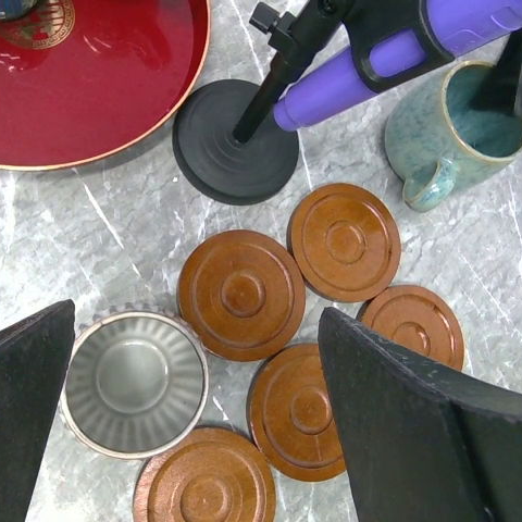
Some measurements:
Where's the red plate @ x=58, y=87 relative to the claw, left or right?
For the red plate @ x=58, y=87, it's left.
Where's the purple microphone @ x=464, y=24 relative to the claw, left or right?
For the purple microphone @ x=464, y=24, it's right.
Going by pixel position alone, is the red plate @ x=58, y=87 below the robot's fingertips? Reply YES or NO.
NO.
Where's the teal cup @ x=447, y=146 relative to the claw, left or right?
For the teal cup @ x=447, y=146, it's right.
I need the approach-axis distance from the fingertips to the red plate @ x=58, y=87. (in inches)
About 10.0 inches, forward only.
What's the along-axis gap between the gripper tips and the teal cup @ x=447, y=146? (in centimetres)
Estimated 21.7 centimetres.
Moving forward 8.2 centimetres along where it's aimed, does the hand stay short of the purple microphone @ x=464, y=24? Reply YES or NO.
YES
